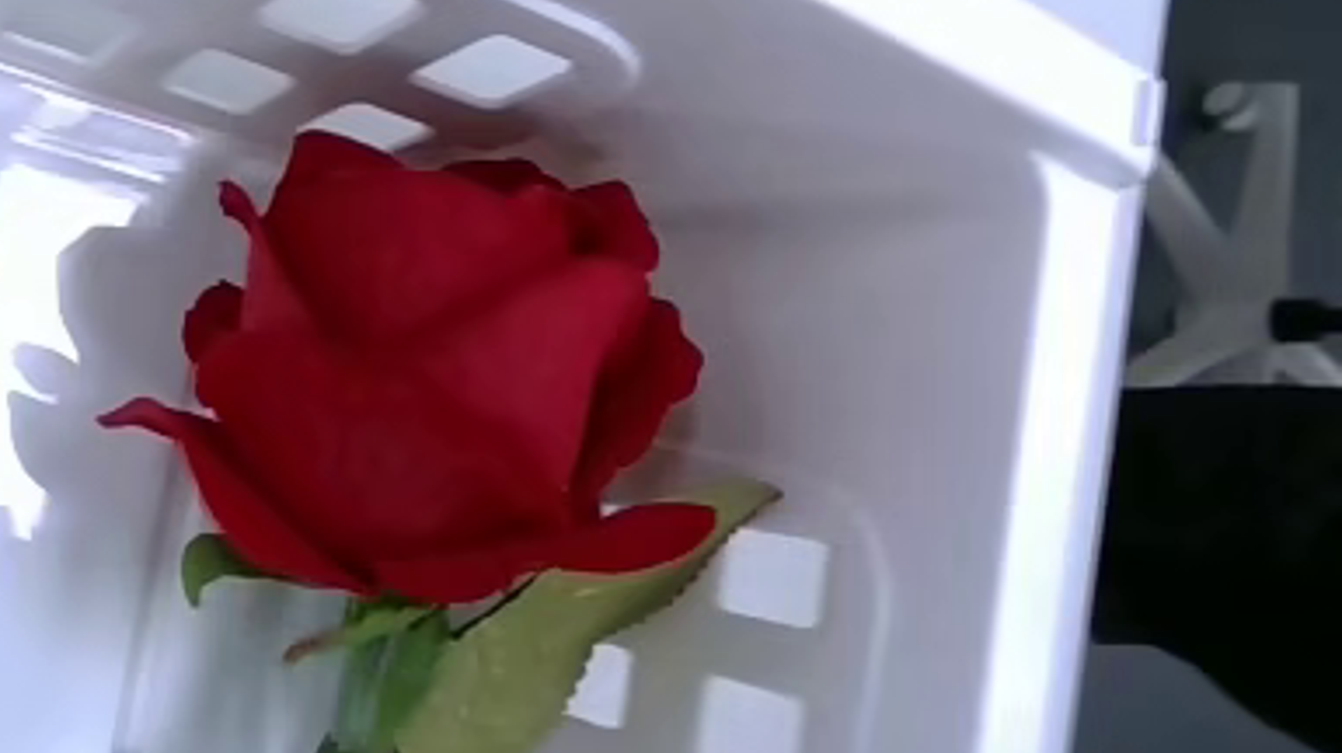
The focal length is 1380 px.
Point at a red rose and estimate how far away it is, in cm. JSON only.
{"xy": [468, 381], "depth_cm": 19.4}
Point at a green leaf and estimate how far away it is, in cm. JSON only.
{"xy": [200, 583], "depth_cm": 21.8}
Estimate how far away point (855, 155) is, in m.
0.200
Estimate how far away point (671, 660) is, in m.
0.231
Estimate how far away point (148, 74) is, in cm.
21.1
